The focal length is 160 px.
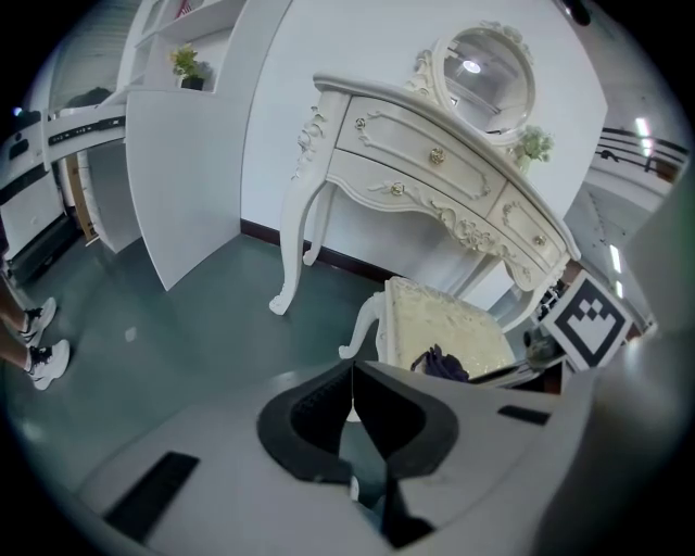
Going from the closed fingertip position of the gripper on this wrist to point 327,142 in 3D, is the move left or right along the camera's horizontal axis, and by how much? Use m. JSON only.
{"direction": "left", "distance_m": 0.056}

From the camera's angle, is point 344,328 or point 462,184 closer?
point 462,184

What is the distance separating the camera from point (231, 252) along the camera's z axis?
2.579 feet

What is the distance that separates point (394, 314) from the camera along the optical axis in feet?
0.892

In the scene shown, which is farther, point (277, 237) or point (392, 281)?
point (277, 237)

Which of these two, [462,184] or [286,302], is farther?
[286,302]

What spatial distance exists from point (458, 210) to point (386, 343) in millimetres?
352

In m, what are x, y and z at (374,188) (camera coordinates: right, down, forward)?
(0.052, -0.193, 0.321)

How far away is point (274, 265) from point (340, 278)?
0.379 meters

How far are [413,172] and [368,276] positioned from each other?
74.4 cm

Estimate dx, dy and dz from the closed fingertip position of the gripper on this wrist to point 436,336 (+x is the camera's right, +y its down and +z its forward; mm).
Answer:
(127, 37, 120)

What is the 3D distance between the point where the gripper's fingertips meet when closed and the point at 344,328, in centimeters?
62.8

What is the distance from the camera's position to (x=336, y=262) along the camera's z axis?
0.976 metres

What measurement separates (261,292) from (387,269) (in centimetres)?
70.6

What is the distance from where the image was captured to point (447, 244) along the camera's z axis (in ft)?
2.706

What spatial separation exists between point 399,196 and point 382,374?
0.353 m

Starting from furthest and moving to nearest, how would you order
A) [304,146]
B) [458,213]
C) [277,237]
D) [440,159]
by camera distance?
[277,237] > [458,213] > [304,146] > [440,159]

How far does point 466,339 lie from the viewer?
0.247 metres

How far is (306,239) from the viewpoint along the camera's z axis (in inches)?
36.05

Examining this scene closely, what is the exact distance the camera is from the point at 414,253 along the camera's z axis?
2.922 feet

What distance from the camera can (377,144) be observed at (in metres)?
0.265

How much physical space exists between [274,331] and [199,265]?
53.0 centimetres

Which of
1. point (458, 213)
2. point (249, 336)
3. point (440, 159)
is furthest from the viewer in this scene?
point (249, 336)

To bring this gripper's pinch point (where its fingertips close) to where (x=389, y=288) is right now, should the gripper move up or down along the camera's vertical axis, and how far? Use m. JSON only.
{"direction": "up", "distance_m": 0.033}

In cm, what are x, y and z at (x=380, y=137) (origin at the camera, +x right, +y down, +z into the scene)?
(6.1, -27.6, 25.7)

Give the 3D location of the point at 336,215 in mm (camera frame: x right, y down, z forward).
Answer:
(-70, -331, 821)

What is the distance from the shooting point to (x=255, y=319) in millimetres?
589
